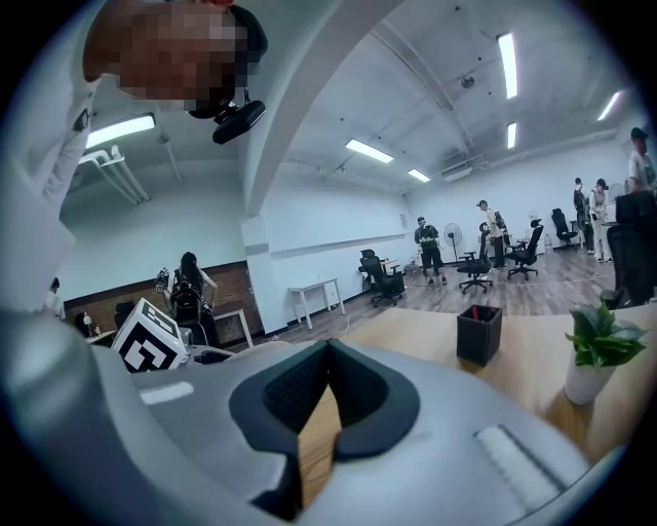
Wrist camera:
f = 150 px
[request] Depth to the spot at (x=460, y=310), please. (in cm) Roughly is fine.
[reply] around 176 centimetres
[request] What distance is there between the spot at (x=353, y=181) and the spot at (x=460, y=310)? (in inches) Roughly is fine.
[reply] around 159 inches
